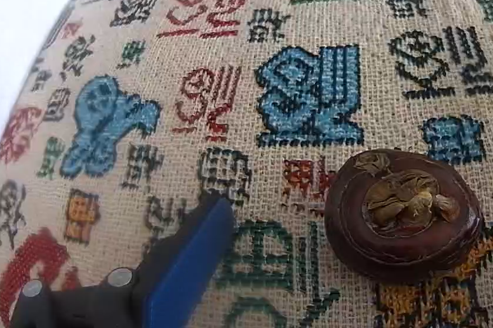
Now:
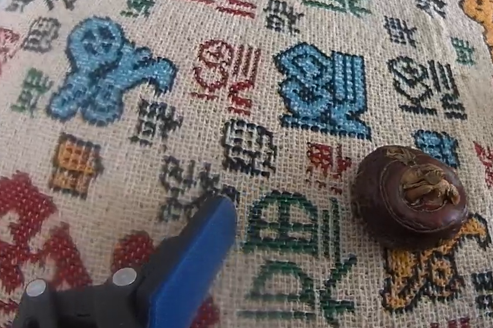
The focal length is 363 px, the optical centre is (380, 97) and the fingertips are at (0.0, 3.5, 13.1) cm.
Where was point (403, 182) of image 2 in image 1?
[368, 201]
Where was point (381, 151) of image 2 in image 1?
[353, 161]
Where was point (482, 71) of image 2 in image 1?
out of view
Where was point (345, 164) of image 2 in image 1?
[329, 179]
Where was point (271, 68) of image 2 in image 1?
[250, 85]
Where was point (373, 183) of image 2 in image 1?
[334, 205]
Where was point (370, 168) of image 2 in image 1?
[338, 185]
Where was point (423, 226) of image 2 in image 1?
[396, 256]
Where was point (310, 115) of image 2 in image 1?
[290, 128]
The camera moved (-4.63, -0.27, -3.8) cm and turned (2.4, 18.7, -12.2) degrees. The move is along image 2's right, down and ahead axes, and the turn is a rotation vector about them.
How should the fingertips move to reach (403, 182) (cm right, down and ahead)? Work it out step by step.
Match in image 1: (368, 201)
Lens distortion: small
With the camera's turn undone = (368, 201) rotated by (-2.4, -18.7, 12.2) degrees = (217, 208)
Shift in x = 217 - 403 = -186 px
Pixels from centre = 217 - 380 = -163 px
Depth = (focal length * move right - pixels from centre * move ahead) / shift = (363 * (-4.63) - (-163) * (-3.8)) / (-186) = (-1680.69 - 619.4) / (-186) = -2300.09 / (-186) = 12.4 cm
Right of the camera = (x - centre x) * depth / focal length = (403 - 380) * 12.4 / 363 = 0.8 cm
Down from the camera = (y - centre y) * depth / focal length = (182 - 97) * 12.4 / 363 = 2.9 cm
Offset = (right, down, depth) - fingertips = (0.8, 2.9, 12.4) - (0.0, 3.5, 13.1) = (0.8, -0.6, -0.7) cm
If I closed now, would that point be between the fingertips? yes
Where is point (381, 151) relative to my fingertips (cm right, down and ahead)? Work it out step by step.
Match in image 1: (353, 161)
Lens distortion: small
With the camera's turn undone = (353, 161) rotated by (-2.4, -18.7, 12.2) degrees = (210, 162)
Shift in x = 210 - 381 = -171 px
Pixels from centre = 210 - 380 = -170 px
Depth = (focal length * move right - pixels from centre * move ahead) / shift = (363 * (-4.63) - (-170) * (-3.8)) / (-171) = (-1680.69 - 646) / (-171) = -2326.69 / (-171) = 13.6 cm
Right of the camera = (x - centre x) * depth / focal length = (381 - 380) * 13.6 / 363 = 0.0 cm
Down from the camera = (y - centre y) * depth / focal length = (151 - 97) * 13.6 / 363 = 2.0 cm
Offset = (right, down, depth) - fingertips = (0.0, 2.0, 13.6) - (0.0, 3.5, 13.1) = (0.0, -1.5, 0.5) cm
If I closed now, would that point be between the fingertips? maybe
